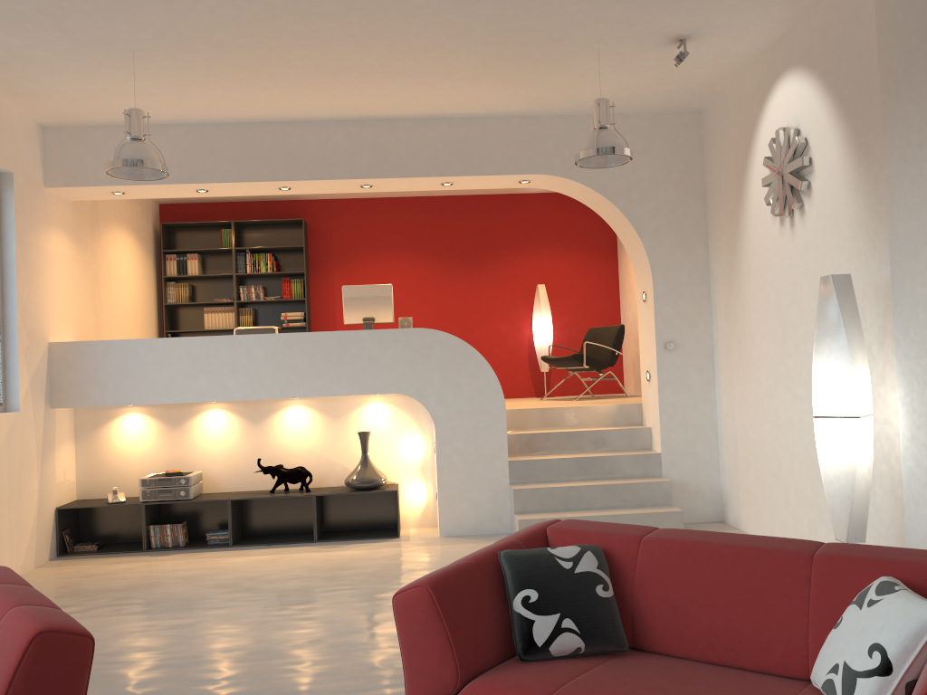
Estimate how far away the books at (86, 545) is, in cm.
668.4
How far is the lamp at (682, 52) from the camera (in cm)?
533.7
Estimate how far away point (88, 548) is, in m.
6.676
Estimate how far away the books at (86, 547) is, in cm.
668.5
